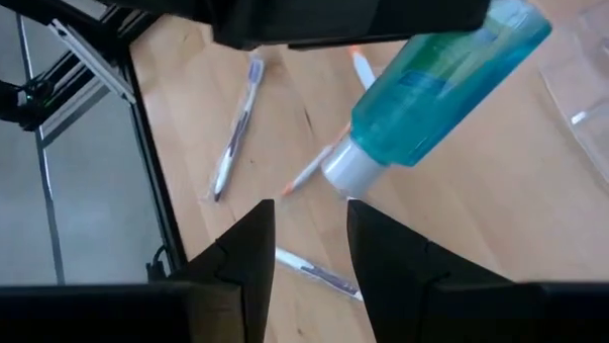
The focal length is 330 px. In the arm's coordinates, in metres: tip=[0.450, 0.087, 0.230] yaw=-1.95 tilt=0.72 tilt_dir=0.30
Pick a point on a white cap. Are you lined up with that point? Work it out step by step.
White cap: at (351, 169)
Going straight down, the gripper lands at: (415, 217)
Error right in the picture ≈ 0.006 m, ignoring height (the point only appears left of the landing spot because of the viewpoint)
Error up in the picture ≈ 0.017 m
Picture right, in the arm's axes = (cos(yaw), sin(yaw)) = (cos(-1.95), sin(-1.95)) = (-0.370, -0.929)
Picture up, in the arm's axes = (-sin(yaw), cos(yaw)) = (0.929, -0.370)
Move = error right * picture right + error up * picture up = 0.006 * (-0.370, -0.929) + 0.017 * (0.929, -0.370) = (0.014, -0.012) m
Goal = tip + move = (0.450, 0.087) + (0.014, -0.012) = (0.464, 0.075) m
Distance to move = sqrt(0.014^2 + (-0.012)^2) = 0.018 m
Lined up (within 0.02 m)? 0.018 < 0.02, so yes
